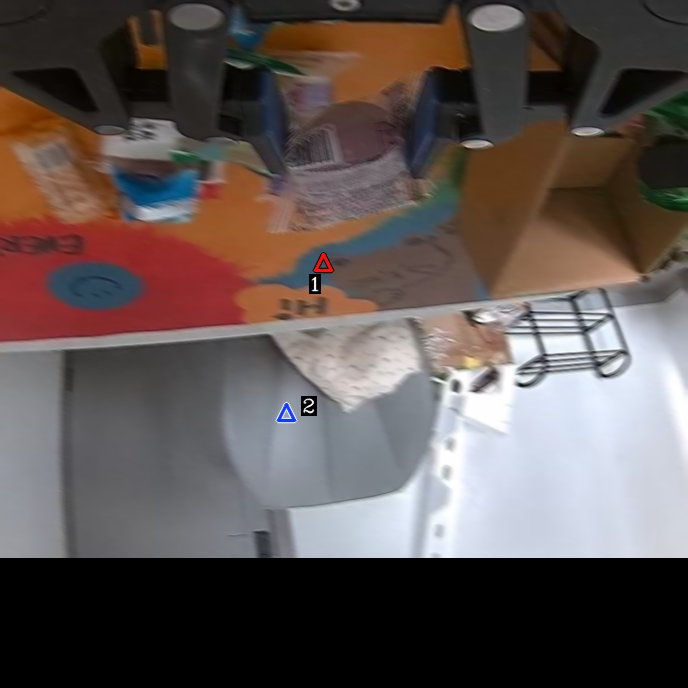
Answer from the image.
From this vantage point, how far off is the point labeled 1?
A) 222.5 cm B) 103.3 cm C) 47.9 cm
C
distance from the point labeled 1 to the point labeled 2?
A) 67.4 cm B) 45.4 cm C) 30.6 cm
A
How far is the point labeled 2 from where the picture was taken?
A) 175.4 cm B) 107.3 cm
B
